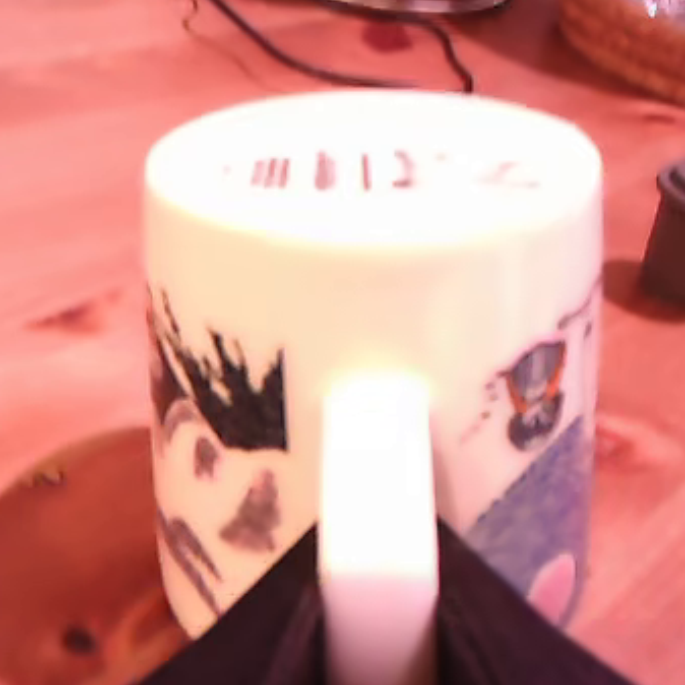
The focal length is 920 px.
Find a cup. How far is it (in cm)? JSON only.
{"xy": [352, 244], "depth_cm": 10.9}
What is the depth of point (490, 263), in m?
0.112
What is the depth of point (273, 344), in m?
0.117
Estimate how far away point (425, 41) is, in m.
0.449
